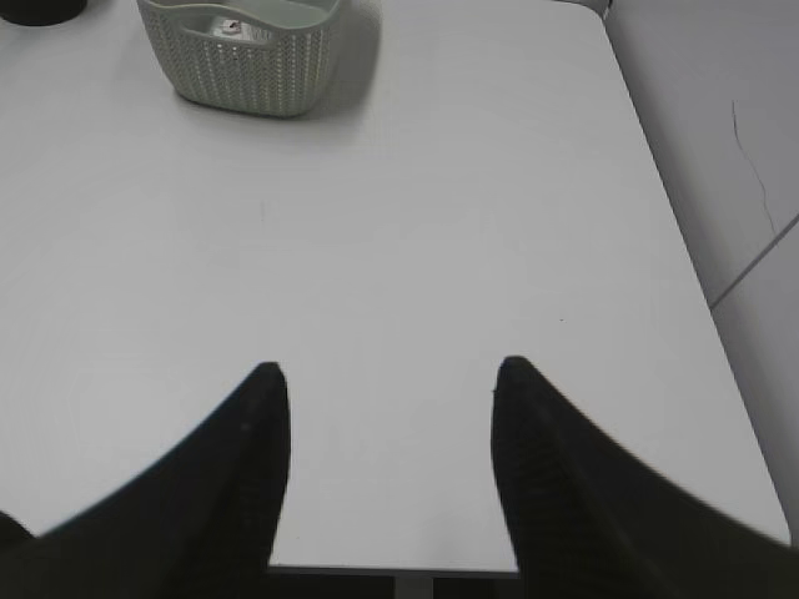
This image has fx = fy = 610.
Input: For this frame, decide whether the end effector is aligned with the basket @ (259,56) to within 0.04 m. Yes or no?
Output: No
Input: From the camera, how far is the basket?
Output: About 0.443 m
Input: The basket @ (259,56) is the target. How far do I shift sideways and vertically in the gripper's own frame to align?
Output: Left 0.092 m; up 0.034 m
